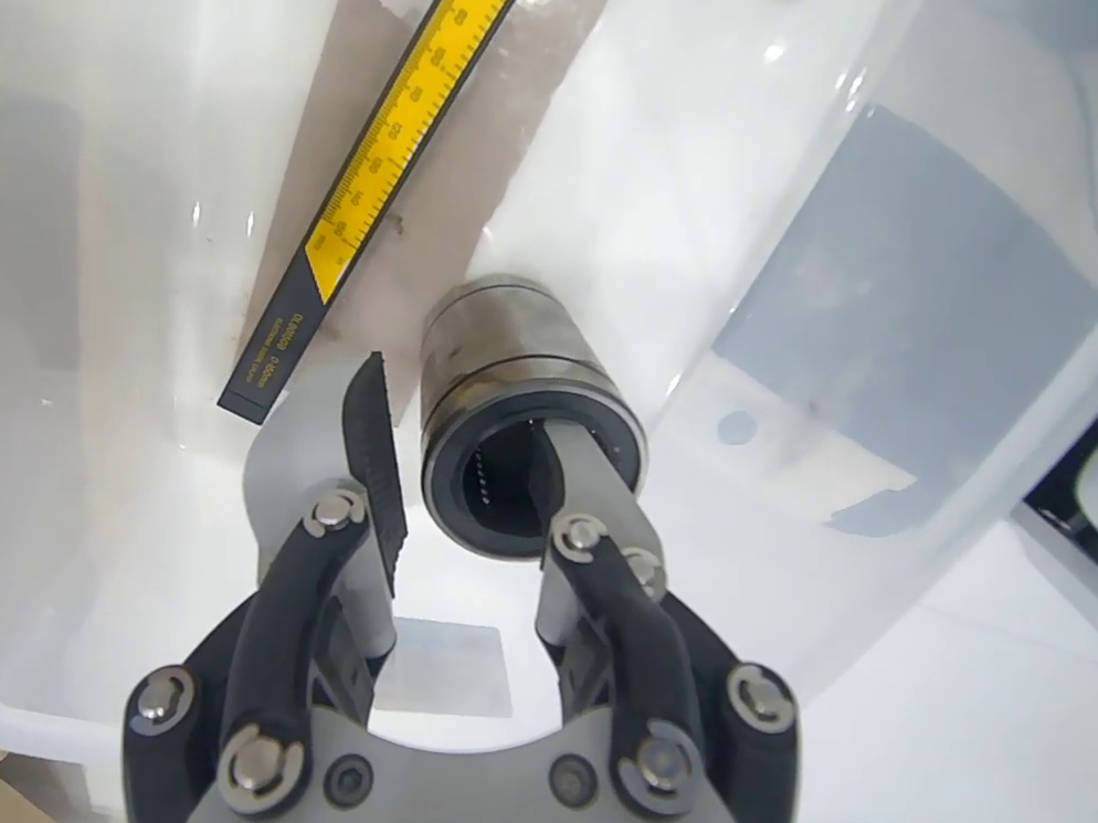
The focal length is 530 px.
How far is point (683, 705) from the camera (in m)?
0.07
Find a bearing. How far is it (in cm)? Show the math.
Position in the image: (517, 351)
Edges: (420, 473), (596, 356)
Span in pixels = sqrt((596 - 420)**2 + (473 - 356)**2) = 211 px
Real span ~ 5.0 cm
Distance from the camera = focal length * real span / span in pixels = 530 * 5.0 / 211 = 12.6 cm
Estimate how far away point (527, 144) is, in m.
0.15
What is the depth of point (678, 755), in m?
0.06
